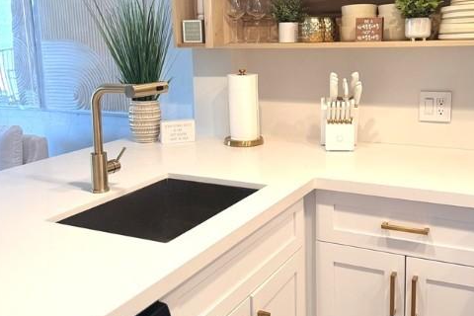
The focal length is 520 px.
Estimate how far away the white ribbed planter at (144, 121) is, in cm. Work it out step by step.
Edges: (144, 99), (144, 143)
Real span ~ 18.9 cm
Span in the image = 143 - 99 = 44 px
Depth = focal length * real span / span in the image = 520 * 18.9 / 44 = 223.4 cm
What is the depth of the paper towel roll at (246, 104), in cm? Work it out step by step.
Edges: (242, 73), (245, 143)
Real span ~ 28.1 cm
Span in the image = sqrt((245 - 242)**2 + (143 - 73)**2) = 70 px
Depth = focal length * real span / span in the image = 520 * 28.1 / 70 = 208.7 cm
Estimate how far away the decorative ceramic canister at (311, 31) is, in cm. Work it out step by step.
Edges: (311, 16), (311, 43)
Real span ~ 10.1 cm
Span in the image = 43 - 16 = 27 px
Depth = focal length * real span / span in the image = 520 * 10.1 / 27 = 194.5 cm
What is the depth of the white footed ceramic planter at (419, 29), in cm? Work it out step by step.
Edges: (404, 29), (431, 29)
Real span ~ 9.5 cm
Span in the image = 431 - 404 = 27 px
Depth = focal length * real span / span in the image = 520 * 9.5 / 27 = 183.0 cm
